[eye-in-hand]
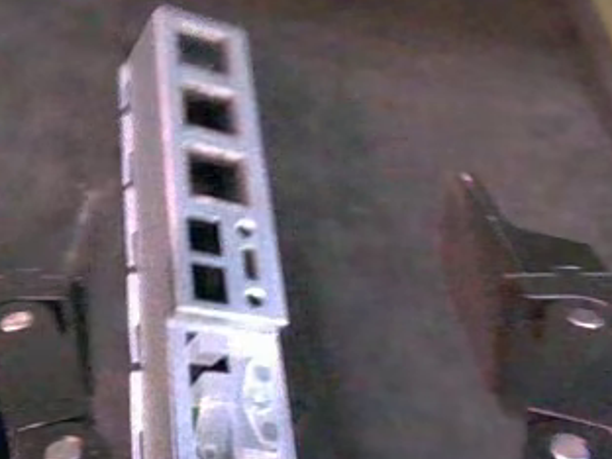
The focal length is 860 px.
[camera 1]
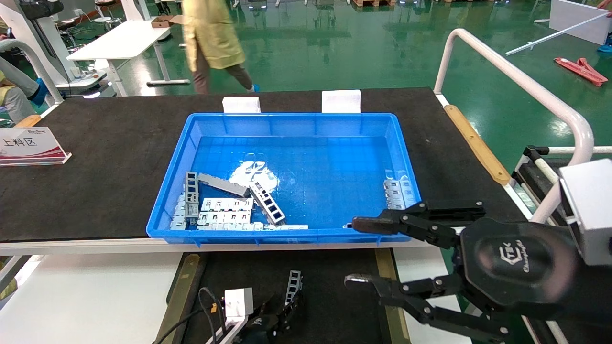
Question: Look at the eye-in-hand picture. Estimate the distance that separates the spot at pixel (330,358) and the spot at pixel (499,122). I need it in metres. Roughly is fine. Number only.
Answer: 0.14

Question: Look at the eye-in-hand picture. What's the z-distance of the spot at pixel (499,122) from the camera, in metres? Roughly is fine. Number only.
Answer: 0.33

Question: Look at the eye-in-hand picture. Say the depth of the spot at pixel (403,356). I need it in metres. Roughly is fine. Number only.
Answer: 0.25

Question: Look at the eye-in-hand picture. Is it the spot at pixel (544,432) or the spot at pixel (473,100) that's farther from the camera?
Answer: spot at pixel (473,100)

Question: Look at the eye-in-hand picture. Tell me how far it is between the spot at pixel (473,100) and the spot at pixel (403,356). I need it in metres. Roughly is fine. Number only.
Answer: 0.12

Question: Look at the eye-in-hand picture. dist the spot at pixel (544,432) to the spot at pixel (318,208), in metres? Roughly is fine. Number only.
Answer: 0.16

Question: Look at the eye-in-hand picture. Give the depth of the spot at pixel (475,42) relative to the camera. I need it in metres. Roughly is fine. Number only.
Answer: 0.34

